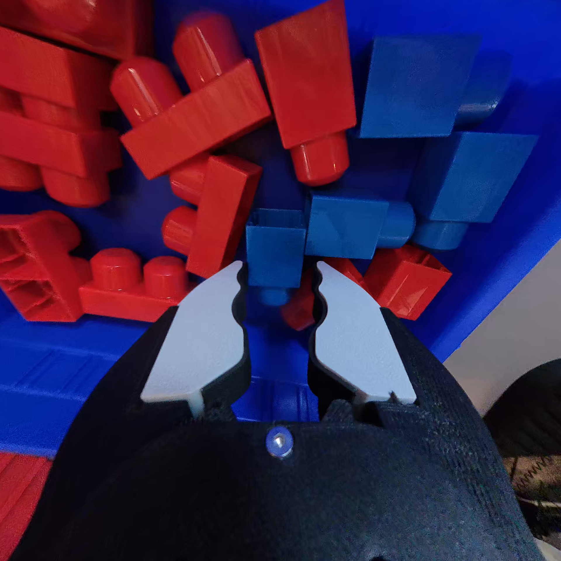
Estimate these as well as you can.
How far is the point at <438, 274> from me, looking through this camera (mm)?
around 132 mm

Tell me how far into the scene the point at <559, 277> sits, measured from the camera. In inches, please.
around 6.7 in

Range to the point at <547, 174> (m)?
around 0.099 m

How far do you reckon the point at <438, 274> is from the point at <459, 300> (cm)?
around 1.8 cm

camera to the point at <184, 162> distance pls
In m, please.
around 0.107 m

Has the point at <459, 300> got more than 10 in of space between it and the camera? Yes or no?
no

